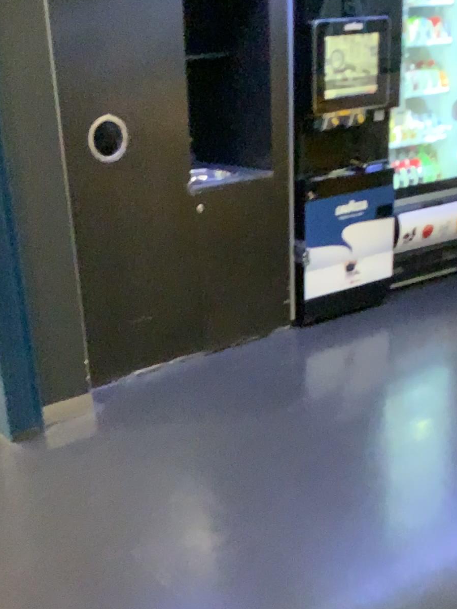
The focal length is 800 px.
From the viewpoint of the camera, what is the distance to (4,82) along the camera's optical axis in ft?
9.48

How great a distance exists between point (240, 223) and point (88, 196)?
853 mm

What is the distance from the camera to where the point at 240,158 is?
13.4ft

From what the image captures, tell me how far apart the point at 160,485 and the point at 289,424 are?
0.67 meters

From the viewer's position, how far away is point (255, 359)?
392 cm

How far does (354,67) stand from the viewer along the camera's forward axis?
409 centimetres

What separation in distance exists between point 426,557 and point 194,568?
69cm

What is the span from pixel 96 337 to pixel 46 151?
36.2 inches

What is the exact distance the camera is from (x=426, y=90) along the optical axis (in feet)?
16.2

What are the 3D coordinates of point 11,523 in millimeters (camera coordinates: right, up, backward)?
(-725, -734, -2618)

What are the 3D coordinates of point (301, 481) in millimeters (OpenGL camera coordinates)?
(258, -628, -2829)

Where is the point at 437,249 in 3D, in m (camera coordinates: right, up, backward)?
(1.29, 0.34, -5.08)

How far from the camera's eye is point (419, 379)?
363cm

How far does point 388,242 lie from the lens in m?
4.69

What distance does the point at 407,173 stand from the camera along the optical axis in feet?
16.0

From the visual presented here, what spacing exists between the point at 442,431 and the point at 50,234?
68.7 inches

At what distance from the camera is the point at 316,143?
4.26 meters
